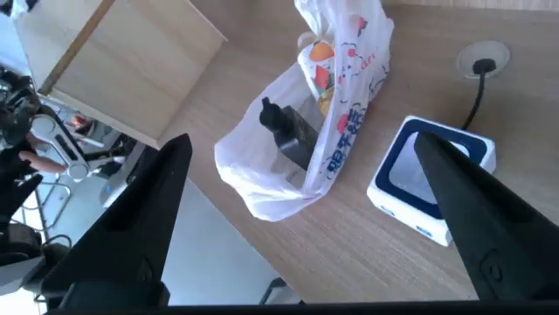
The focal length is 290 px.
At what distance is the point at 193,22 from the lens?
25.64 inches

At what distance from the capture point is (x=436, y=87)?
1.212ft

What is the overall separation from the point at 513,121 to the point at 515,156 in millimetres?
42

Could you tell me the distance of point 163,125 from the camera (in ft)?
2.441

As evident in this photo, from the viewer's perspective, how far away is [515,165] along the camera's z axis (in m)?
0.289

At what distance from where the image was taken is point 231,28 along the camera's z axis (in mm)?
698

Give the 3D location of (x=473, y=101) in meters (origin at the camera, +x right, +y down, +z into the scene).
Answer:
(0.233, -0.064, 0.338)

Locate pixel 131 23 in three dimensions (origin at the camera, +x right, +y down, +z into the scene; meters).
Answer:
(-0.310, -0.277, 0.591)

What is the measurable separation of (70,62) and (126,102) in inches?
5.30

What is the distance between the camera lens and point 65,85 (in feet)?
1.869

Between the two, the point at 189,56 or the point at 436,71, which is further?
the point at 189,56

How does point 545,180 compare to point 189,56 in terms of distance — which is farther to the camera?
point 189,56

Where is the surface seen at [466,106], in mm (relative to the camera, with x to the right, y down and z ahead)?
(226, -59, 340)

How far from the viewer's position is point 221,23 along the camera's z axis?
2.249ft

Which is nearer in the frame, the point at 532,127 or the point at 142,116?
the point at 532,127

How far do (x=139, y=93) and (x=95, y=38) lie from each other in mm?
141

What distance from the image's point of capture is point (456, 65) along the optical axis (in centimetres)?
36.9

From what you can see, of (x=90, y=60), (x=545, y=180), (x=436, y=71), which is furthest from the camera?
(x=90, y=60)

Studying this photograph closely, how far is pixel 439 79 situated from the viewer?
37.2cm

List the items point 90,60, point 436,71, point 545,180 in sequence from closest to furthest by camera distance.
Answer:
point 545,180
point 436,71
point 90,60

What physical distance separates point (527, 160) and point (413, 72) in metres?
0.176

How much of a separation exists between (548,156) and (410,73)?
0.185 m

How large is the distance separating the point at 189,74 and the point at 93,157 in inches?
55.27
